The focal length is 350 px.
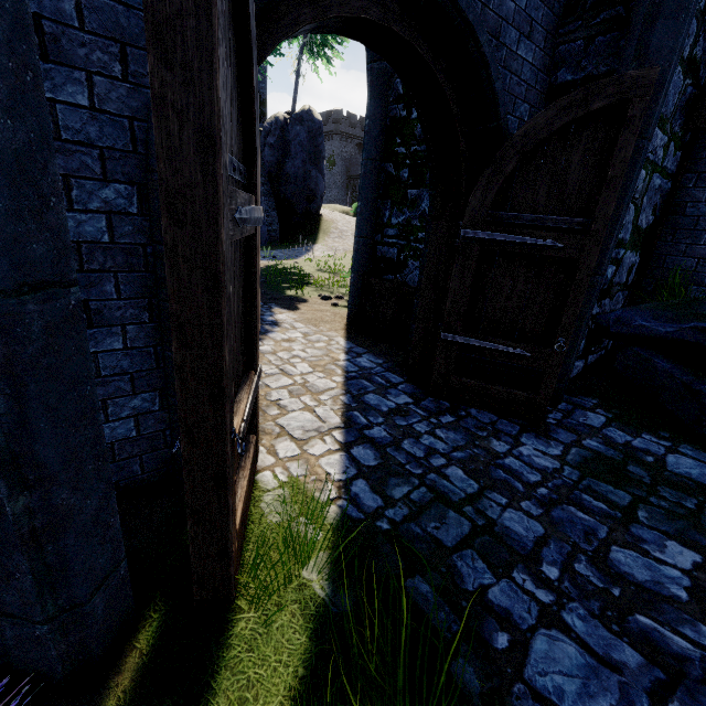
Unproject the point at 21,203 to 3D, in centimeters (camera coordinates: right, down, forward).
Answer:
(-98, -44, 104)

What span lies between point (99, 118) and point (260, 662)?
2.96 m

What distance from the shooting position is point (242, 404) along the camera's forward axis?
2.18m

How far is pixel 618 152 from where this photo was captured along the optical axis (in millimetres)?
3197

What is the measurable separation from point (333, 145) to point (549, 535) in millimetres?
63998

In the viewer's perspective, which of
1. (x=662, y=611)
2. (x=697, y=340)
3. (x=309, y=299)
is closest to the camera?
(x=662, y=611)

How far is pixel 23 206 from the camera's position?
1.05 meters

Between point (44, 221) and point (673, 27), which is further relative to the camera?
point (673, 27)

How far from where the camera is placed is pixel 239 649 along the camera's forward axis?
5.90ft

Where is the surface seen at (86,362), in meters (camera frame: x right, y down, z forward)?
(-1.02, 0.04, 1.35)

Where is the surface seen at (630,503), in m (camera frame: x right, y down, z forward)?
(2.38, 1.29, 3.03)

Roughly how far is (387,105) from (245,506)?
6649 mm

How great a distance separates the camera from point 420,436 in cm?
379

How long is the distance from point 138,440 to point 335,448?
5.48 ft

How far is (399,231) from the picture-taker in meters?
6.32

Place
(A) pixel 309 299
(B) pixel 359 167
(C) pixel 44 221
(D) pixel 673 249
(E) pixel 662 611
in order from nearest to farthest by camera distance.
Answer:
(C) pixel 44 221
(E) pixel 662 611
(D) pixel 673 249
(A) pixel 309 299
(B) pixel 359 167

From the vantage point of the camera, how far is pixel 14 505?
1.24m

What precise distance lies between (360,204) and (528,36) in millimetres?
3488

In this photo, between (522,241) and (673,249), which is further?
(673,249)

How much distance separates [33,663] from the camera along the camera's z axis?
5.08 ft

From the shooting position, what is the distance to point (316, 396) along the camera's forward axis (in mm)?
4395

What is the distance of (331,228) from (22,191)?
27.5 meters

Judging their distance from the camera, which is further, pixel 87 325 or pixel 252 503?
pixel 252 503
